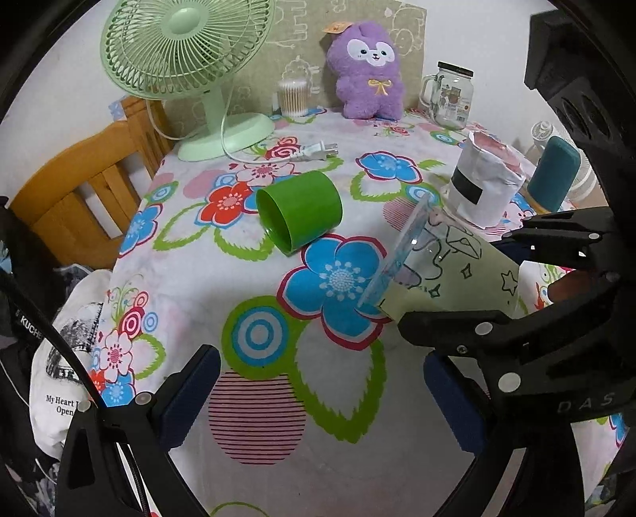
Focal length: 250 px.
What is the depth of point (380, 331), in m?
0.146
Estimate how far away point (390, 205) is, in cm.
21.6
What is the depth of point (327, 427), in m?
0.113
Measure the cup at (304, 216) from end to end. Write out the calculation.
Real size ≈ 4.7 cm
Edges: (285, 179), (315, 238)
Size in pixels = √((315 − 285)² + (238 − 179)²) = 66 px
